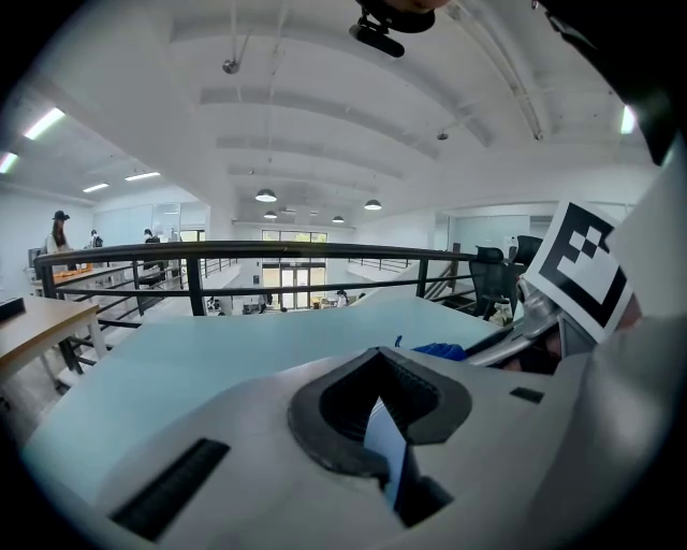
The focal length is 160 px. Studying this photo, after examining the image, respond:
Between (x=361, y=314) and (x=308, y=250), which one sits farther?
(x=308, y=250)

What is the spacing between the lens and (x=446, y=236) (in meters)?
4.834

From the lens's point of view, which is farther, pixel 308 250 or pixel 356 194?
pixel 356 194

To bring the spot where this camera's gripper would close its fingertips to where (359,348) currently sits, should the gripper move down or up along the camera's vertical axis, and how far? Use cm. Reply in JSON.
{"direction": "down", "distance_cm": 15.3}

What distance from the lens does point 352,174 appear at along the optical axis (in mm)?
4956

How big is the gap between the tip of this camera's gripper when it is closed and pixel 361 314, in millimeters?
525

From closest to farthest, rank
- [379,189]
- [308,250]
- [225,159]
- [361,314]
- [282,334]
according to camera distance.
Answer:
1. [282,334]
2. [361,314]
3. [308,250]
4. [225,159]
5. [379,189]

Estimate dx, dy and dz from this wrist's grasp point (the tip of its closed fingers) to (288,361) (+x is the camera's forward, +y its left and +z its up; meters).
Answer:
(0.208, 0.121, -0.154)

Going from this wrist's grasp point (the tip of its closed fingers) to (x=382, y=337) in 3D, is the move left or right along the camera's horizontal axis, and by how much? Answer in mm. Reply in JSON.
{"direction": "right", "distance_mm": 118}

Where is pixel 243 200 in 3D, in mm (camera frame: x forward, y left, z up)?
(5565, 3825, 2690)

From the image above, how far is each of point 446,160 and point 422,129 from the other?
125.5 centimetres

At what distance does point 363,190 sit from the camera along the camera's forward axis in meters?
5.899

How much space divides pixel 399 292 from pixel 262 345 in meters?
2.444

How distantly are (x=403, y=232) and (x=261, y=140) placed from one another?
5.012 meters

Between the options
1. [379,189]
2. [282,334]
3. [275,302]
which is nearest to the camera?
[282,334]

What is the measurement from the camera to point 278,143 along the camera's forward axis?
341.1 centimetres

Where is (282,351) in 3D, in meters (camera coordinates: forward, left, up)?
(0.351, 0.137, -0.203)

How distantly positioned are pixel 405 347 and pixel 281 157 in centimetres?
521.7

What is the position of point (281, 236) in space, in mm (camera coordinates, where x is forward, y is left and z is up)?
(6572, 2457, 1327)

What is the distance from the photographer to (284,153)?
3739mm

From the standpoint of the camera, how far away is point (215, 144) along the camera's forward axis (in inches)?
113.16

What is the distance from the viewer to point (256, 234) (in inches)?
246.69

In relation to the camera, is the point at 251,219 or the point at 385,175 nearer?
the point at 385,175

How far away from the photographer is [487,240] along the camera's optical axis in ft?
12.344

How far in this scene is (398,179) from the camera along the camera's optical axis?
4.964m

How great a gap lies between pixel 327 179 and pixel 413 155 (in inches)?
113.82

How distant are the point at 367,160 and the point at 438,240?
3450 mm
